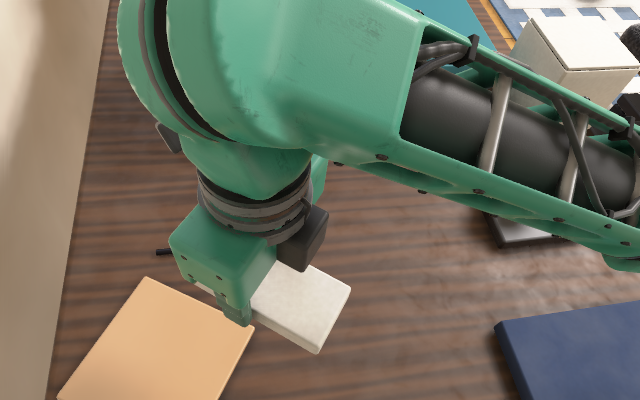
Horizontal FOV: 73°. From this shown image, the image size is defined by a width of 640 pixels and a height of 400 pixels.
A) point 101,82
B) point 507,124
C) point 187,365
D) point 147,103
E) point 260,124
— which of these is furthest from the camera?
point 101,82

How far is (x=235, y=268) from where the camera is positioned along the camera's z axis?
23.3 cm

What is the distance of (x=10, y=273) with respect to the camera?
857mm

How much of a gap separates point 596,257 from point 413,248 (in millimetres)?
261

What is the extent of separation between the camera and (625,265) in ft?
0.898

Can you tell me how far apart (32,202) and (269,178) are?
98.3cm

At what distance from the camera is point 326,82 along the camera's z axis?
0.159m

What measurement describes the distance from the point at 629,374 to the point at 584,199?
0.393 meters

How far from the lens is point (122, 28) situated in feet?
0.533

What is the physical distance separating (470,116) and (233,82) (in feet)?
0.359

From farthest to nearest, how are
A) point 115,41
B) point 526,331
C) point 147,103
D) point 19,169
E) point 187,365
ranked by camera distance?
1. point 19,169
2. point 115,41
3. point 526,331
4. point 187,365
5. point 147,103

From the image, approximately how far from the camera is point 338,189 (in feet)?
2.076

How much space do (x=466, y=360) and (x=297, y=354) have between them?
19.8cm

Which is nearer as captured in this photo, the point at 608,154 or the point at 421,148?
the point at 421,148

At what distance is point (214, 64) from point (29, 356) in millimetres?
1019

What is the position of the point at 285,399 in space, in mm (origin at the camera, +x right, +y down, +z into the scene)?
(-37, 215, 469)

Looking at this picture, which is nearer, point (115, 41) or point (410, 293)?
point (410, 293)

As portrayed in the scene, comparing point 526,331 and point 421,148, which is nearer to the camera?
point 421,148

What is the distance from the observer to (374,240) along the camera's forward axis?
59.0cm

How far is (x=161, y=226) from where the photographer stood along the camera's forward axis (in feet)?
1.877

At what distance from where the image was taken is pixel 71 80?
1.272 meters

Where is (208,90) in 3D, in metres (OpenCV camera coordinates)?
(-0.037, -0.036, 0.144)

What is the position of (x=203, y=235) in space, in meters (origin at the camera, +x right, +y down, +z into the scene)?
(-0.065, 0.020, 0.243)
